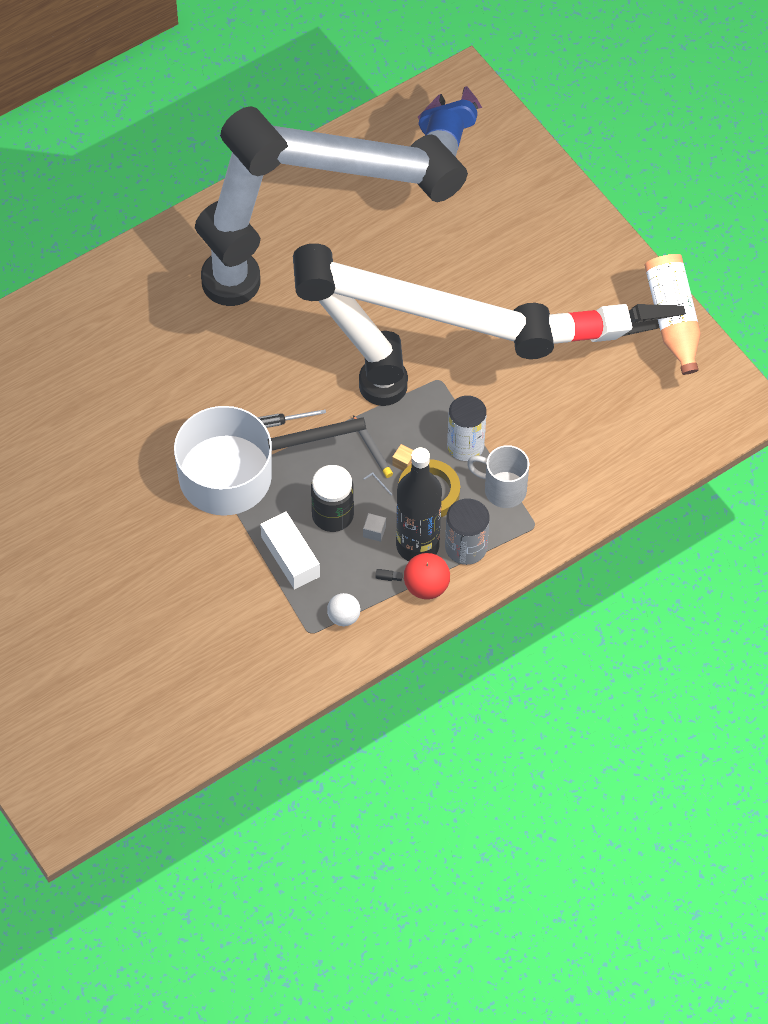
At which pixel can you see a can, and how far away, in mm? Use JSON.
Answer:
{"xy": [466, 427], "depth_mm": 5007}

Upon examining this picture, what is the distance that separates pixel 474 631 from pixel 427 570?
1.064m

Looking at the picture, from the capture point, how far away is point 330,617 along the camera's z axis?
16.129ft

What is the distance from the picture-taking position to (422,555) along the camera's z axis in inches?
194.37

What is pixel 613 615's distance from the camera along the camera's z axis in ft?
19.630

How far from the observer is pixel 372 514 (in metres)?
5.017

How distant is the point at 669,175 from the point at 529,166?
46.41 inches

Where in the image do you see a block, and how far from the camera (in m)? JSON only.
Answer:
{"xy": [374, 527], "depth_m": 5.004}

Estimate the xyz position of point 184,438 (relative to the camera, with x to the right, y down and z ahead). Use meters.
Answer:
(-0.351, -0.129, 5.062)

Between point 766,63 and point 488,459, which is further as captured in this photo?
point 766,63

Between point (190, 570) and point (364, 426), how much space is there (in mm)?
393

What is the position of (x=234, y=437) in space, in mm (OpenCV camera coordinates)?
(-266, -133, 5127)

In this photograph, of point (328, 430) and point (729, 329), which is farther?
point (729, 329)

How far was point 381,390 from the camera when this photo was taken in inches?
202.43

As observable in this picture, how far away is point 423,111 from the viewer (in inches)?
206.82

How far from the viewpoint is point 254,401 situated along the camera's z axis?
517.2 centimetres

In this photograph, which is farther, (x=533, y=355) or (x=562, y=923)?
(x=562, y=923)

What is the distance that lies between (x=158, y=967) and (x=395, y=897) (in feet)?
1.587

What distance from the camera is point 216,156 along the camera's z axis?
6569 mm
